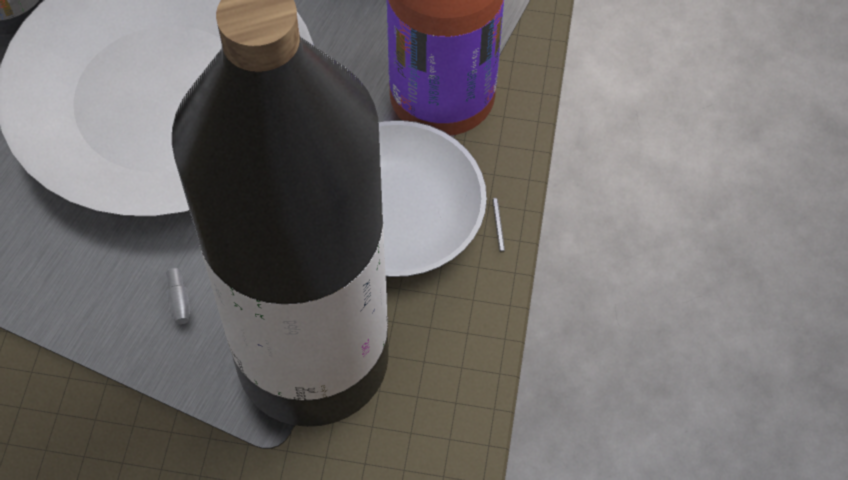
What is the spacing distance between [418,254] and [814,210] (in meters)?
0.949

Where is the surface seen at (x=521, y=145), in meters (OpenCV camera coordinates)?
(0.061, -0.060, 0.843)

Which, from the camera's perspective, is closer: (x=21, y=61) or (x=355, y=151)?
(x=355, y=151)

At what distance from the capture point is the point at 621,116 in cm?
168.1

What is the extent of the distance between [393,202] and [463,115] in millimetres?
70

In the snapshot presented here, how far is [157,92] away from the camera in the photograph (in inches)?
33.59

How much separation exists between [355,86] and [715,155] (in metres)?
1.161

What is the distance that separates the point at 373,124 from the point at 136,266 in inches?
11.24

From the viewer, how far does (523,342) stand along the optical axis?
0.778m

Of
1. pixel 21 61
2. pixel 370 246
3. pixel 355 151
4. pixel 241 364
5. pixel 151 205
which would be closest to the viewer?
pixel 355 151

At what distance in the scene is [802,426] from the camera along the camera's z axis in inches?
58.34

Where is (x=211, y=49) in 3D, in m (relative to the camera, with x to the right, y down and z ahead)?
(-0.138, -0.124, 0.870)

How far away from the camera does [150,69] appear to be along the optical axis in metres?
0.862

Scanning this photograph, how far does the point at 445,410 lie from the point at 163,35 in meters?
0.317

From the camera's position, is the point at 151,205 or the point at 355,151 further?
the point at 151,205

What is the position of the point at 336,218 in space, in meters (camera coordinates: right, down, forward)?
(-0.037, -0.009, 0.561)

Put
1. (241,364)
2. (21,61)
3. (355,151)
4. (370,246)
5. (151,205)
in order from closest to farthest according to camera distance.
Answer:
1. (355,151)
2. (370,246)
3. (241,364)
4. (151,205)
5. (21,61)

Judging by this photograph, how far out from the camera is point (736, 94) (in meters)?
1.698

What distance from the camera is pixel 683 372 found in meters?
1.512

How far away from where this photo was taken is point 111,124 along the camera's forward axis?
0.841m

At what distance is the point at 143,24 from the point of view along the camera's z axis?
878 mm

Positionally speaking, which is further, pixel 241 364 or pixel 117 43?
pixel 117 43

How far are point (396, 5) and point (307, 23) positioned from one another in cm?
14.7
